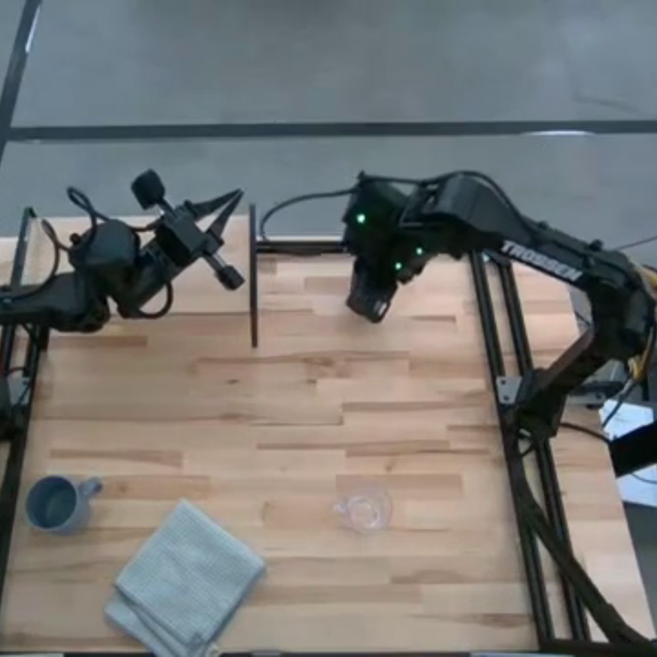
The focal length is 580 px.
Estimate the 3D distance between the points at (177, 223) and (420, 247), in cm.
29.7
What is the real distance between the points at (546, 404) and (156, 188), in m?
0.658
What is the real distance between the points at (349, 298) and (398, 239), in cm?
10.4
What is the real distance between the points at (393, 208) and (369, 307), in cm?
14.5
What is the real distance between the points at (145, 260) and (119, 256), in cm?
7.6
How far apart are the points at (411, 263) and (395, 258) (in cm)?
2.3
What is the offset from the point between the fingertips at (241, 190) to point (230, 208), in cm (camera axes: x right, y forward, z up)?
-1.4, -1.1, -2.6
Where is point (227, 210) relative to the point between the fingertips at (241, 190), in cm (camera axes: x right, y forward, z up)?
-1.9, -1.2, -2.9
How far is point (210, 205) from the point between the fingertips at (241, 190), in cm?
4.9
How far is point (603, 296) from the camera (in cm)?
64.6
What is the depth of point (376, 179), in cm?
69.8
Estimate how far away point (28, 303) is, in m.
0.704
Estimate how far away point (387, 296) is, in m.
0.801
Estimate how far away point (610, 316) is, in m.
0.655
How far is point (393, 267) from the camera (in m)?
0.788
